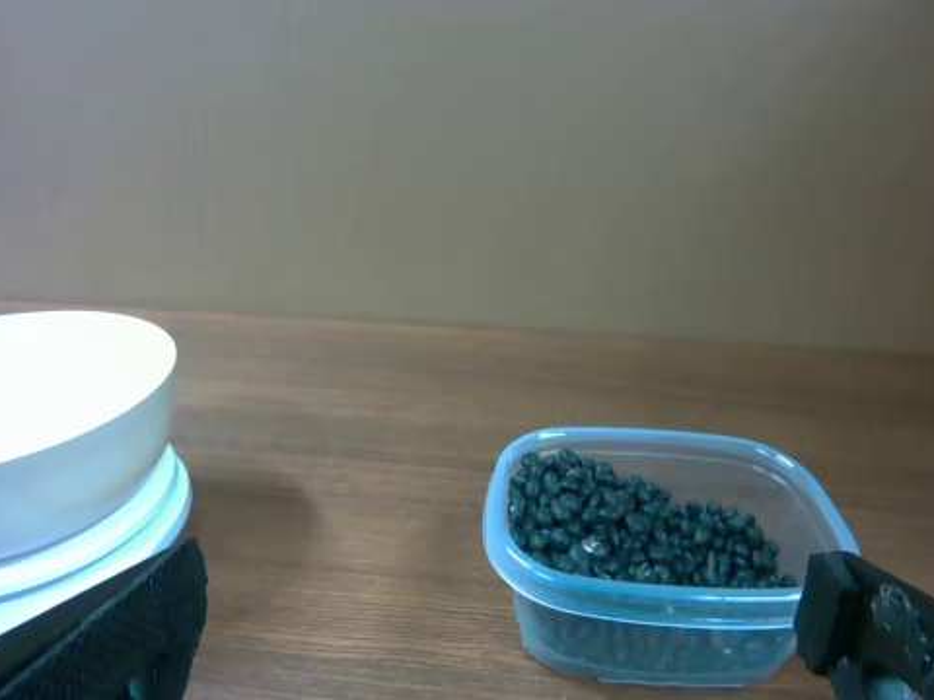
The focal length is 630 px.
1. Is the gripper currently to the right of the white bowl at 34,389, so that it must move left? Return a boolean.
true
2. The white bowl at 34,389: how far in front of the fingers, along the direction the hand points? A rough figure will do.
250 mm
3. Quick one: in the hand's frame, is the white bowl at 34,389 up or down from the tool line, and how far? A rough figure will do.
down 103 mm
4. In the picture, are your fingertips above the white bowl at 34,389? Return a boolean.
false
